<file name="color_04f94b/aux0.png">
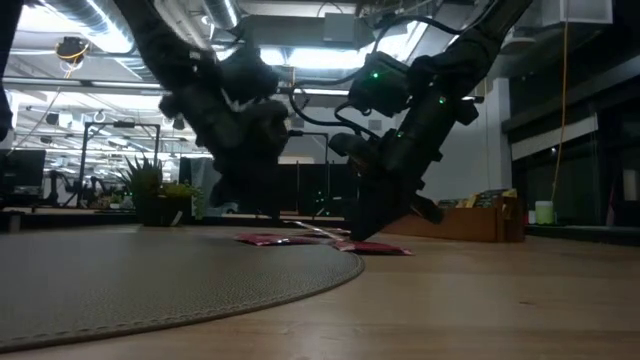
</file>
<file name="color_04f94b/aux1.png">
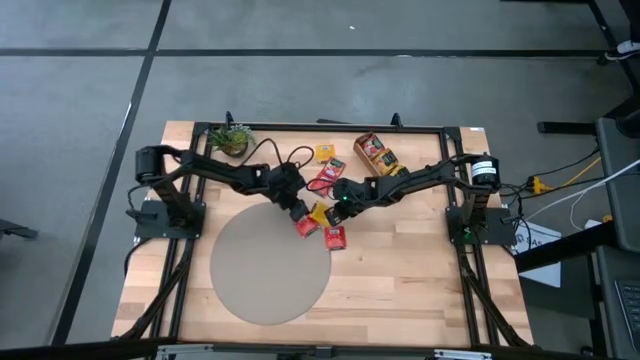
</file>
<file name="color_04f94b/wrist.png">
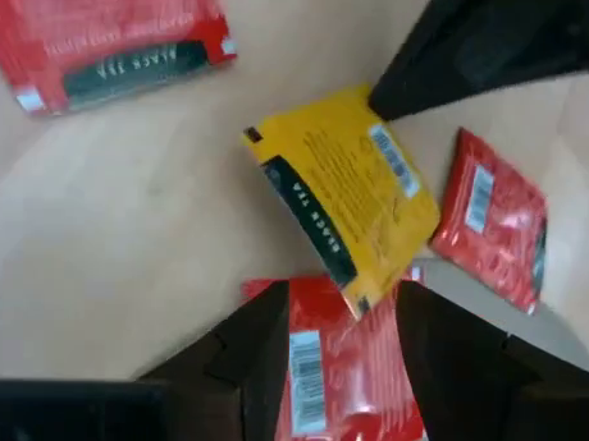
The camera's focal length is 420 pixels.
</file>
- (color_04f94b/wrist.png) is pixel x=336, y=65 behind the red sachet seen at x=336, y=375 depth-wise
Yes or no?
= yes
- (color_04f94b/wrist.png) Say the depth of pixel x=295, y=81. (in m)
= 0.154
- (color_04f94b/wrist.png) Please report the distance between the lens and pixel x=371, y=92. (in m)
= 0.172
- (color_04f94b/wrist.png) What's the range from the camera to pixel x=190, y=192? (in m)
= 0.128
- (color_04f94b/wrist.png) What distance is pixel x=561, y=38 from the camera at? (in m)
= 0.130
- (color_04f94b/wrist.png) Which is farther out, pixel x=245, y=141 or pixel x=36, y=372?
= pixel x=245, y=141
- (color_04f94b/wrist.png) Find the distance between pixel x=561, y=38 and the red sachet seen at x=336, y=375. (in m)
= 0.130
